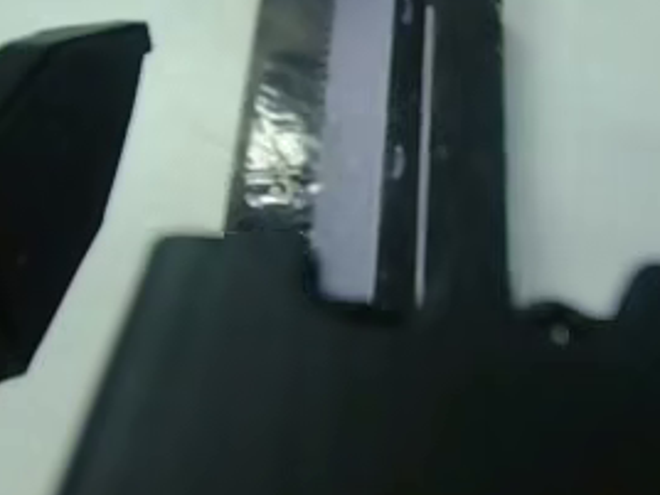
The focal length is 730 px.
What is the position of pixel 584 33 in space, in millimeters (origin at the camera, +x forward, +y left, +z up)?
(186, -69, 58)

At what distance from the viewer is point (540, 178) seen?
0.18 m

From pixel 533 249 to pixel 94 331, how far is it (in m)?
0.10

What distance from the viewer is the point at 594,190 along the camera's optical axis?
0.579 ft

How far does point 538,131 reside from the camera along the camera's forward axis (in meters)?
0.18

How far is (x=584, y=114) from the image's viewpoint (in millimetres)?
181

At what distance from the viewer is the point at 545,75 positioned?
0.600 ft

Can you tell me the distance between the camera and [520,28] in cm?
18.6

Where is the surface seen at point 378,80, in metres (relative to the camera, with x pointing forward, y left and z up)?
(0.149, -0.010, 0.035)

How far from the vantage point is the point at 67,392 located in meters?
0.17

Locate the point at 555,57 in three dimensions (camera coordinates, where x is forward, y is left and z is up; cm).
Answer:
(18.4, -6.0, 5.0)

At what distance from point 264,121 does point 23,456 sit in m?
0.08

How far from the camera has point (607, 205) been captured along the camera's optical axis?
0.18m

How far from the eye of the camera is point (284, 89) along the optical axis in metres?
0.15
